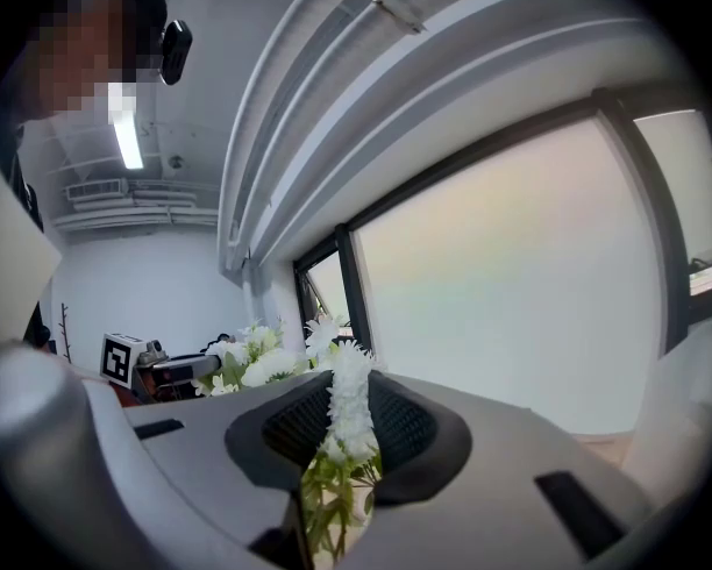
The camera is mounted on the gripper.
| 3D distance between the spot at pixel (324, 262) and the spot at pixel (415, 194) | 0.986 meters |
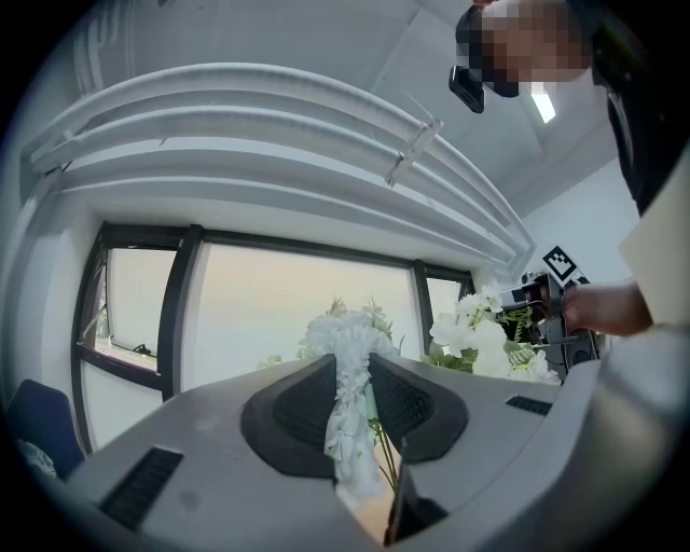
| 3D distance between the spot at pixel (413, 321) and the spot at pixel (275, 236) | 1.162 meters |
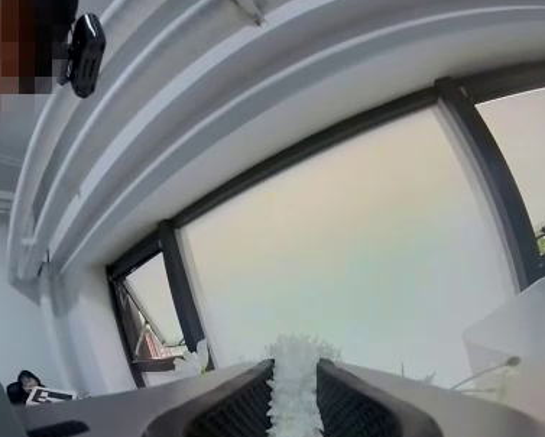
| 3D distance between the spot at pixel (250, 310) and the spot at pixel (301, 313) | 0.280 meters |
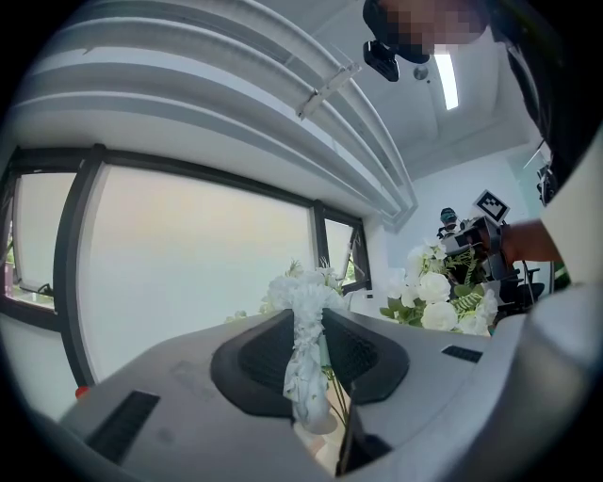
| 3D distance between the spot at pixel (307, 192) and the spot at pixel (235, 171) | 0.569 meters |
